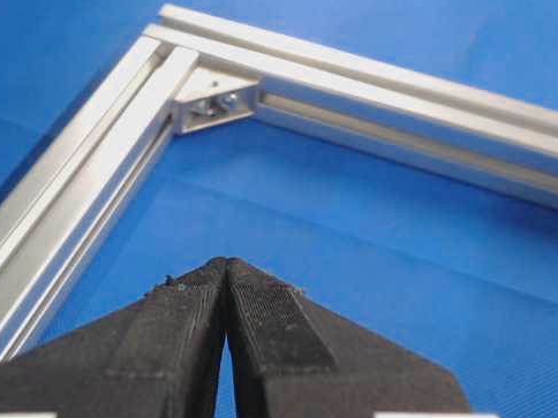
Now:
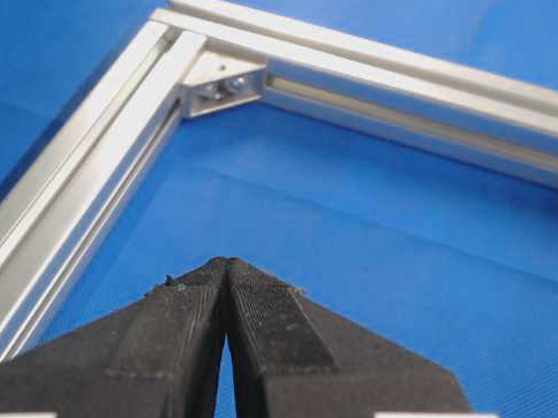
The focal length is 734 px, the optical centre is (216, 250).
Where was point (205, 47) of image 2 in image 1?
[197, 64]
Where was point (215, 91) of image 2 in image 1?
[207, 107]
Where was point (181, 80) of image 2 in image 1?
[173, 96]
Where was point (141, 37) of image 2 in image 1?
[132, 54]
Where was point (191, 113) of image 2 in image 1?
[183, 129]
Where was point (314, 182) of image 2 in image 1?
[306, 200]
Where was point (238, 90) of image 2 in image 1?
[230, 106]
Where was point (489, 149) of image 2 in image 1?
[484, 167]
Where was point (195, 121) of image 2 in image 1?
[187, 137]
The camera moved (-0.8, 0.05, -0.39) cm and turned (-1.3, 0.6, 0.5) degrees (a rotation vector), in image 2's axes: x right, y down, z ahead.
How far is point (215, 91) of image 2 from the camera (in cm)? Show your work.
Match in image 1: (207, 107)
Lens distortion: small
Corrected for the turn = (207, 107) rotated by (1.3, -0.6, -0.5) degrees = (198, 90)
Shift in x = 198 - 215 = -17 px
Pixels from centre = 198 - 216 = -18 px
Depth = (focal length × move right - pixels from centre × move ahead) / shift = (734 × (-0.8) - (-18) × (-0.39)) / (-17) = (-587.2 - 7.02) / (-17) = -594.22 / (-17) = 35.0 cm
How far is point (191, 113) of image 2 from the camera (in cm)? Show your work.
Match in image 1: (183, 129)
Lens distortion: small
Corrected for the turn = (183, 129) rotated by (1.3, -0.6, -0.5) degrees = (174, 112)
Shift in x = 174 - 191 = -17 px
Pixels from centre = 174 - 216 = -42 px
Depth = (focal length × move right - pixels from centre × move ahead) / shift = (734 × (-0.8) - (-42) × (-0.39)) / (-17) = (-587.2 - 16.38) / (-17) = -603.58 / (-17) = 35.5 cm
